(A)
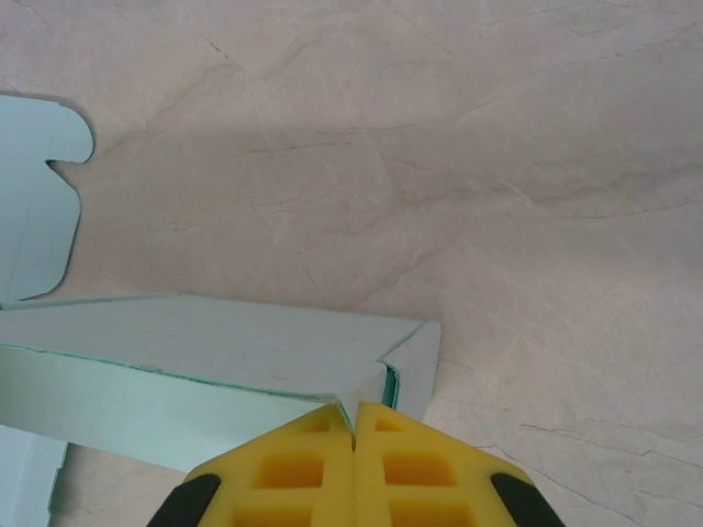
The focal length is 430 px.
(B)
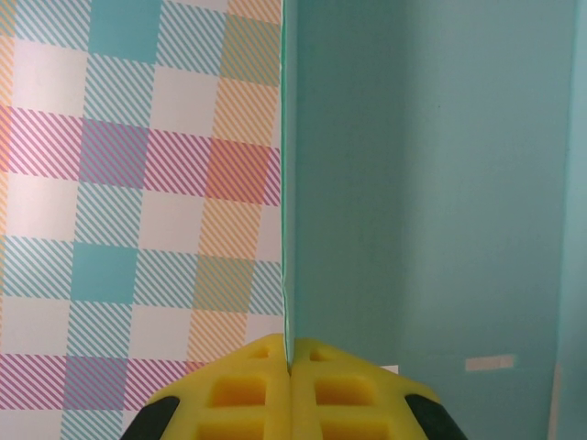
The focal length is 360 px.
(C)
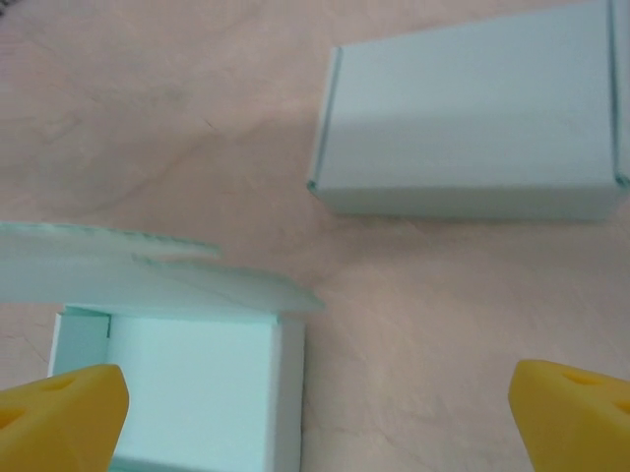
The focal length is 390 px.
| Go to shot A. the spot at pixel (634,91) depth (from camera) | 19.5 cm |
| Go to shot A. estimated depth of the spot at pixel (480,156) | 21.3 cm |
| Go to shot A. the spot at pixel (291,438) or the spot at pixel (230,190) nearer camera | The spot at pixel (291,438) |
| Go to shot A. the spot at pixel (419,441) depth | 7.2 cm |
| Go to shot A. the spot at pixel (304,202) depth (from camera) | 23.8 cm |
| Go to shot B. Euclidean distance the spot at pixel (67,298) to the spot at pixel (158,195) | 20.2 cm |
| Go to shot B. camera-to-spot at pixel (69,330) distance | 53.1 cm |
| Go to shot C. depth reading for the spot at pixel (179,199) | 32.5 cm |
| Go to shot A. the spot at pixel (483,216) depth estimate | 21.0 cm |
